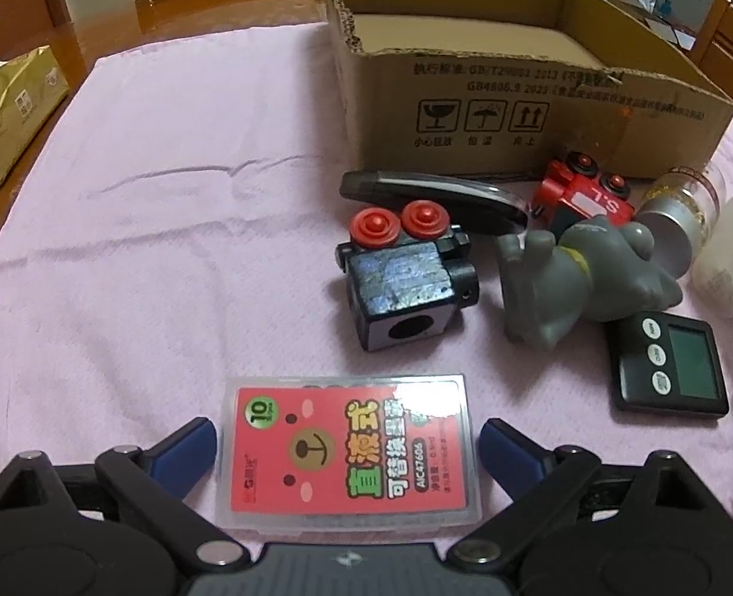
**Question:** How far is the red card case at pixel (348,454) away from the spot at (479,462)? (in centimeters)
If it isn't there, say 'none'.
**Answer:** About 4.7 cm.

**Question:** At which pixel can you see a pink cloth, and how far away, in centimeters? If it isn't there, say 'none'.
**Answer:** (148,219), 20.6 cm

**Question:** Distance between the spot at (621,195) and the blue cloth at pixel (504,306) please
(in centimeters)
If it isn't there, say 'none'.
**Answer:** none

**Question:** depth of the spot at (480,307)
(in centimeters)
**Answer:** About 18.3 cm.

